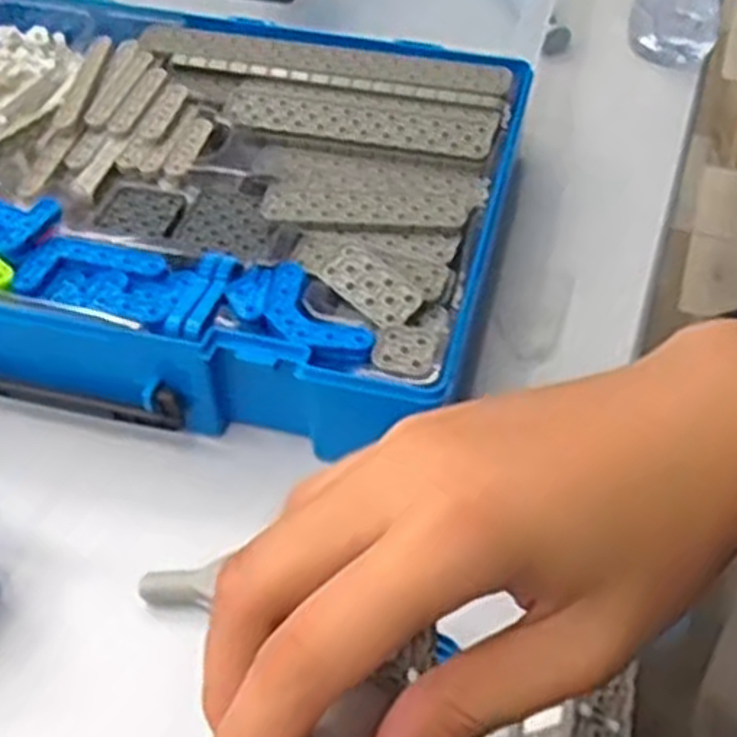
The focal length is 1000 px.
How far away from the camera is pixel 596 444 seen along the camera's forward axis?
224 millimetres

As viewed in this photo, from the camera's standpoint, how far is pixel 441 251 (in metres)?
0.477

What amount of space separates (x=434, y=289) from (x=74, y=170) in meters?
0.207

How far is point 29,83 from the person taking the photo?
56.8 centimetres

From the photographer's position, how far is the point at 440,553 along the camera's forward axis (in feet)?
0.671

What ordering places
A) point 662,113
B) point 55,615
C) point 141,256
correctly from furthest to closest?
point 662,113, point 141,256, point 55,615

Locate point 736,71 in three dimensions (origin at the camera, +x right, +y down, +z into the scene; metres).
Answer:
(0.657, -0.529, 1.720)

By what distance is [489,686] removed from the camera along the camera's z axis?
0.761 feet

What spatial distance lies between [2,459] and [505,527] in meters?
0.320

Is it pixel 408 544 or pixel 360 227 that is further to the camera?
pixel 360 227

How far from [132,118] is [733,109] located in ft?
4.657

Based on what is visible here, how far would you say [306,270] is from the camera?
1.537 ft

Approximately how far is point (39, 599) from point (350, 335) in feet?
0.557

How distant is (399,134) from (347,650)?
0.382m

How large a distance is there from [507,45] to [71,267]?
39.6 cm

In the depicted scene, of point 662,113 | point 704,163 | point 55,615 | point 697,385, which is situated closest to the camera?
point 697,385

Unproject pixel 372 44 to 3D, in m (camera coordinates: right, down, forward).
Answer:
(0.002, -0.195, 0.583)

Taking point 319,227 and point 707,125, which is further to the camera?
point 707,125

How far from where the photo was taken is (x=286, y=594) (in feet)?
0.741

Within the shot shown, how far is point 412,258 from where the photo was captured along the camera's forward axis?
18.70 inches

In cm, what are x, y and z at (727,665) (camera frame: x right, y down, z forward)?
(18.3, 15.0, 52.2)

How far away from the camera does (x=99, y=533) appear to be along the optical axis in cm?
44.9

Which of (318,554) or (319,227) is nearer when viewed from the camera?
(318,554)
